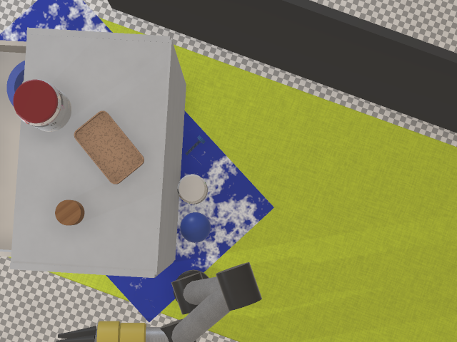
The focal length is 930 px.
The ball at [195, 227] and the jar at [42, 105]: which is further from the camera?

My answer is the ball.

Find the depth of point [9, 273]. Answer in m.

Depth: 2.78 m.

please estimate depth for the tray at [108, 147]
Answer in m.

1.54 m from the camera.

What is the Euclidean distance between the cylinder at [69, 212] and the ball at [195, 227] in m?

I get 0.54 m.

how far between the tray at [108, 147] and the jar at [42, 105]
Answer in m.

They're about 0.16 m apart.

How far away does the cylinder at [69, 212] sit from the point where this was shot in m?

Somewhere near 1.50 m.

camera distance: point [250, 323] less than point [27, 246]? Reply YES or NO.

NO

Point [157, 318] farther than point [60, 10] by in m?

My estimate is 0.68 m.

